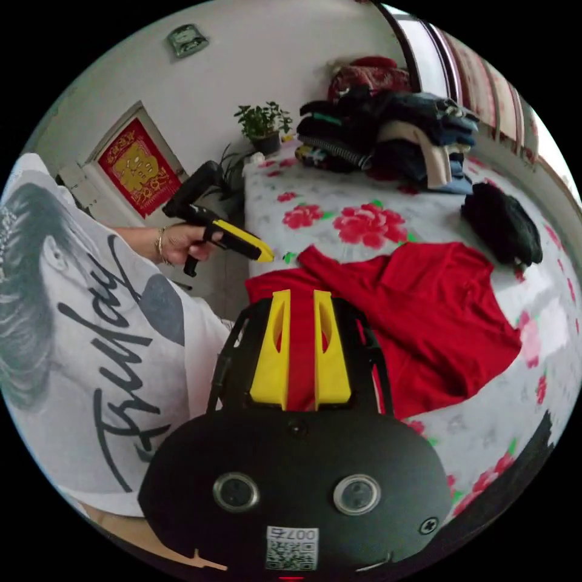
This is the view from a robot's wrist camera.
The distance between the lens and the surface at [224, 157] is 105.4 centimetres.
The surface at [236, 196] sits 133.4 centimetres from the camera.
The camera depth at the surface at [335, 200] is 48.2 centimetres.
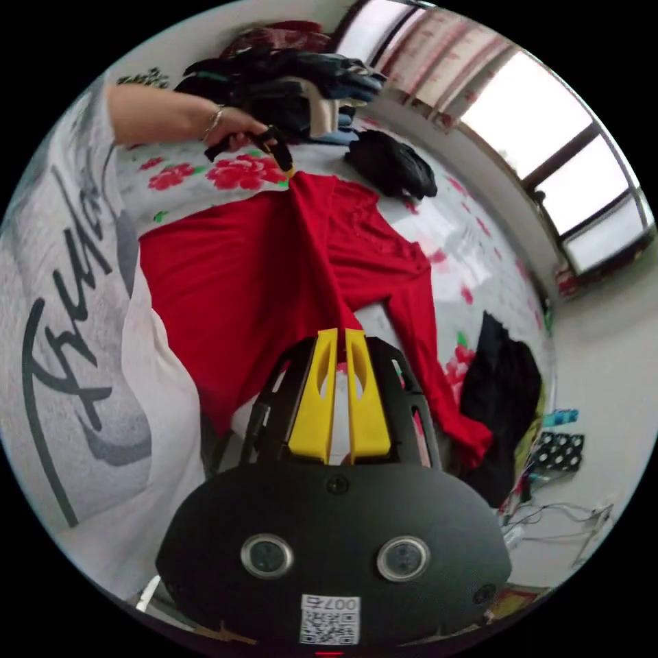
The distance between the lens and the surface at [185, 193] is 27.0 centimetres.
The surface at [203, 327] sits 23.0 centimetres from the camera.
The camera depth at the surface at [477, 400] is 35.3 centimetres.
